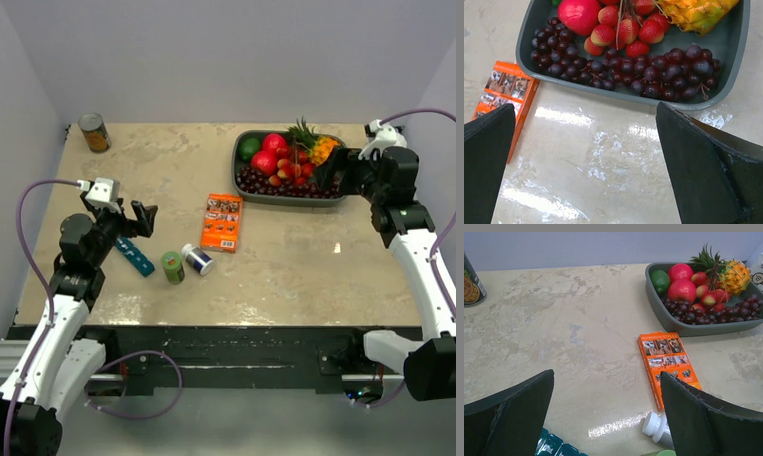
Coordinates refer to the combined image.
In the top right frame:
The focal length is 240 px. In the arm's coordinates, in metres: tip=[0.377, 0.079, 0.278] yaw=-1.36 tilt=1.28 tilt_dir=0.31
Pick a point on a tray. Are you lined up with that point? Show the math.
Tray: at (529, 44)
Where the gripper would land if lowered vertically: (637, 150)
Error right in the image ~ -0.179 m
Error up in the image ~ 0.189 m
Image right, in the arm's axes = (cos(yaw), sin(yaw)) = (cos(-1.36), sin(-1.36)) = (0.209, -0.978)
Image up, in the arm's axes = (-sin(yaw), cos(yaw)) = (0.978, 0.209)
Move = error right * image right + error up * image up = -0.179 * (0.209, -0.978) + 0.189 * (0.978, 0.209) = (0.147, 0.215) m
New position = tip + move = (0.377, 0.079) + (0.147, 0.215) = (0.524, 0.294) m
Distance to move = sqrt(0.147**2 + 0.215**2) = 0.260 m
Lined up (within 0.02 m)? 0.260 >= 0.02, so no
